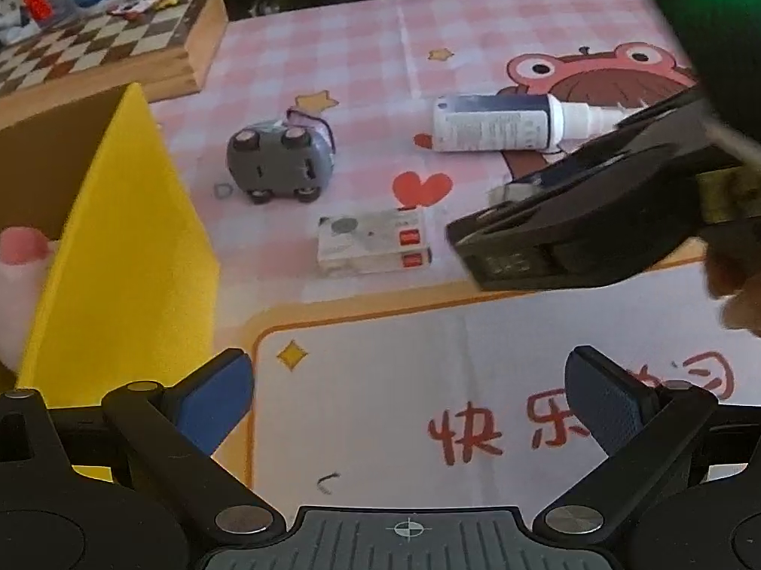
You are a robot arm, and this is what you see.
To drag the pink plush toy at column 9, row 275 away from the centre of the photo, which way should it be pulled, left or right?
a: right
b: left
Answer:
b: left
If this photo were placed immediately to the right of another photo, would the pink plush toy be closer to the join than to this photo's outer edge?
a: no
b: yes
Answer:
b: yes
